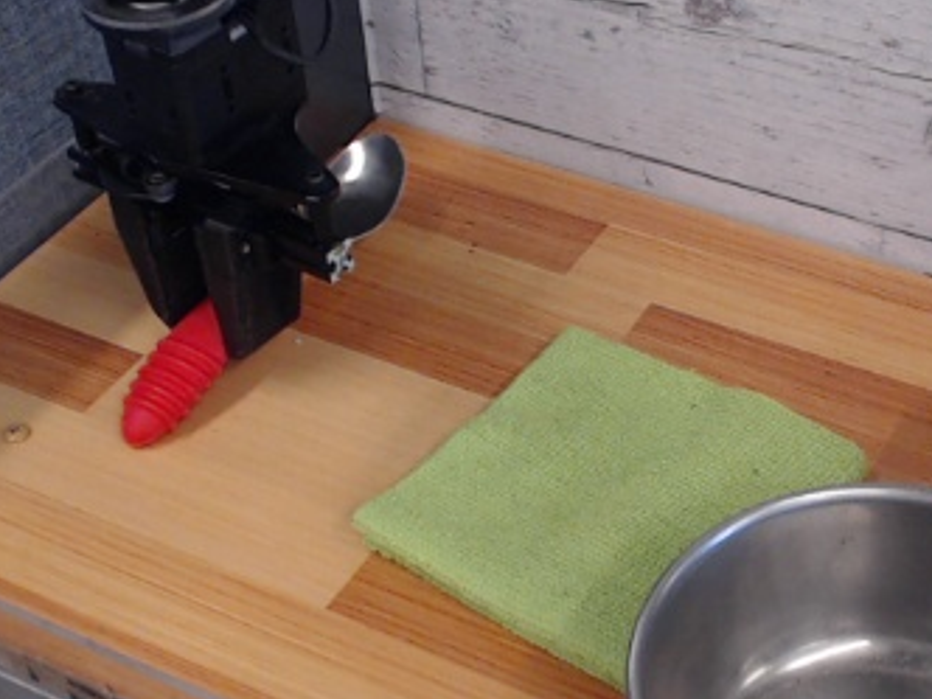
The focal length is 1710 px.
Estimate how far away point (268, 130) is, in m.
0.476
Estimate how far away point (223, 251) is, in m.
0.473
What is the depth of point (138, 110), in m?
0.462
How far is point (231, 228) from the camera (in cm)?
46.8
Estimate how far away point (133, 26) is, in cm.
43.1
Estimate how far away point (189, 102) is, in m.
0.450
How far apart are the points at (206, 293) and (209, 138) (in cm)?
7.3
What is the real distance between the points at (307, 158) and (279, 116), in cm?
2.5
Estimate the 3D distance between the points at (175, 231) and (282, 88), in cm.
5.6
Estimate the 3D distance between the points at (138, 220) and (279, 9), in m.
0.073
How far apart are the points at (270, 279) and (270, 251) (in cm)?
2.5
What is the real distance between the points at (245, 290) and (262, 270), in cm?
0.7
